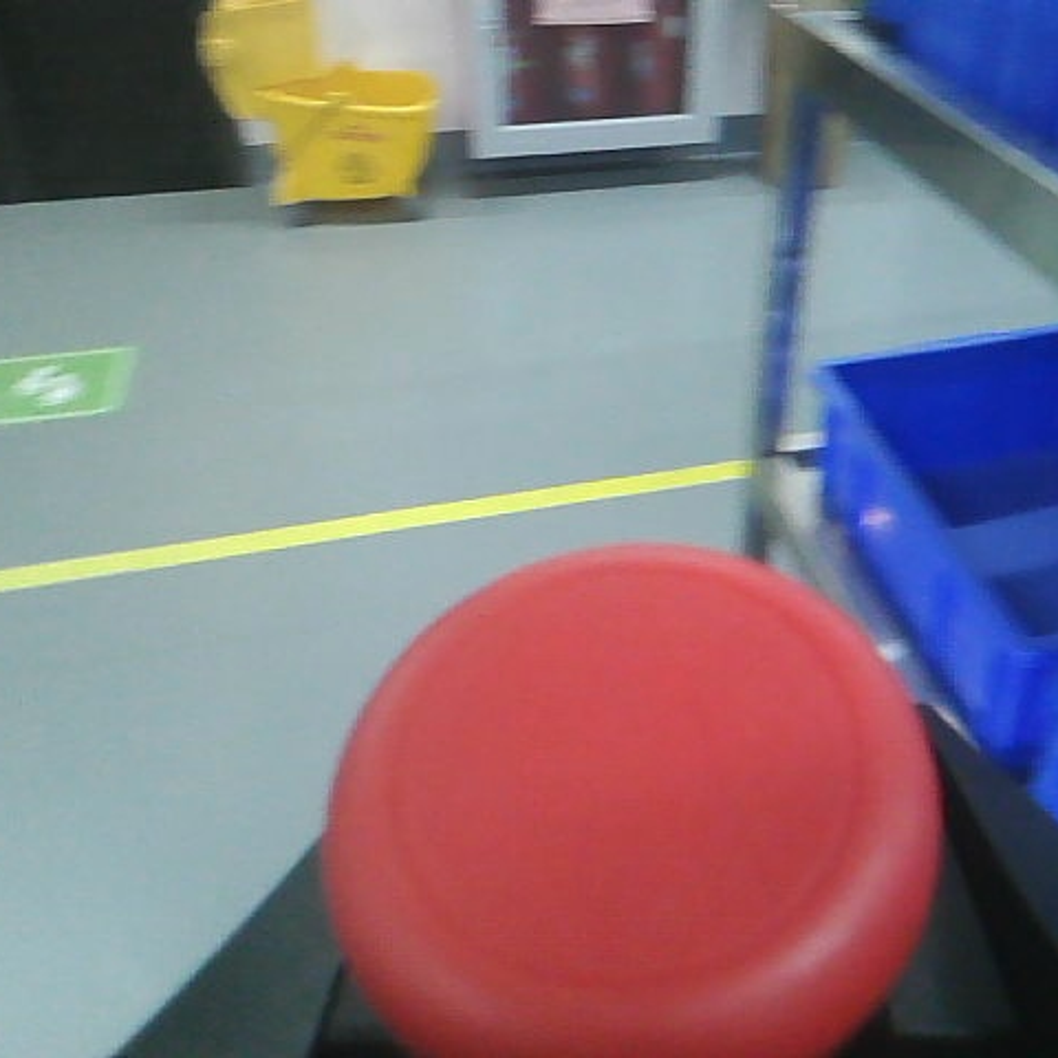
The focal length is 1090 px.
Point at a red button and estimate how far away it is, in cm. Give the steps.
Pixel: (633, 827)
Edge pixels: (331, 801), (937, 801)
Apparent size = 937 - 331 = 606 px
Actual size ≈ 4.4 cm
Depth = focal length · actual size / apparent size = 1090 · 4.4 / 606 = 7.9 cm
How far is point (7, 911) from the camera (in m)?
1.27
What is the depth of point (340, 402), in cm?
221.8
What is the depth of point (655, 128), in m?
3.20
